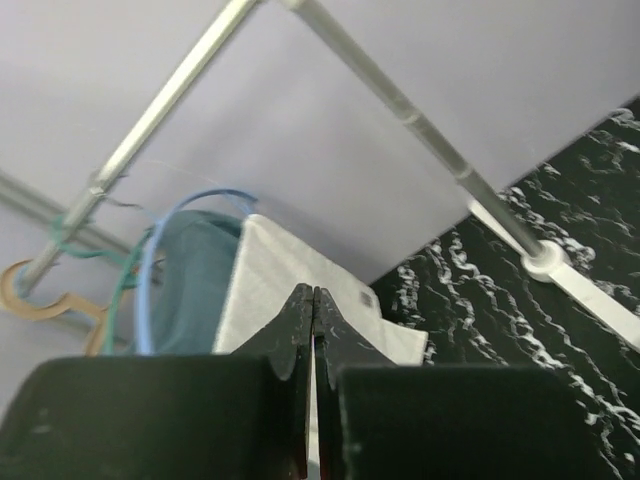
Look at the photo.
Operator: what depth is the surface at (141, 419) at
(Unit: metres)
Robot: 0.030
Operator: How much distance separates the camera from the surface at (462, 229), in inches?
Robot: 29.4
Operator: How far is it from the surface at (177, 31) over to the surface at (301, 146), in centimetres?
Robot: 22.4
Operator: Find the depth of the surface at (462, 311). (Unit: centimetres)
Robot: 65.1
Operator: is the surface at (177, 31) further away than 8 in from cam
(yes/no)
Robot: yes
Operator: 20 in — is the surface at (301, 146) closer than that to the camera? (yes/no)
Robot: no
